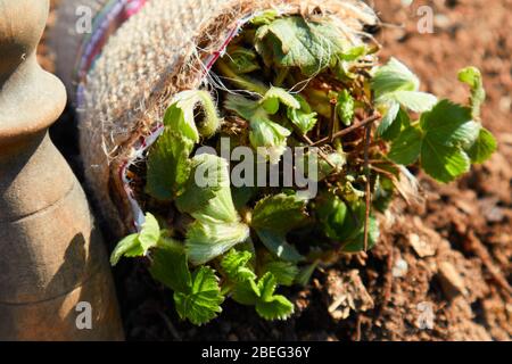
**open gripper how much for the small stone at (451, 280)?**
12 millimetres.

**Length of the straight line joining the plant bundle at (269, 123) and the green leaf at (299, 43)?**
43 millimetres.

**who is bigger, the plant bundle or the plant stem at (368, 182)?**
The plant bundle.

**Could you tell me how long the small stone at (451, 280) is in the real world?**
22 millimetres.

**Judging from the image, how far is the small stone at (451, 280) from the plant stem at (368, 182)?**
107 millimetres.

**Report the longest visible dimension of the green leaf at (299, 43).**
45 millimetres.

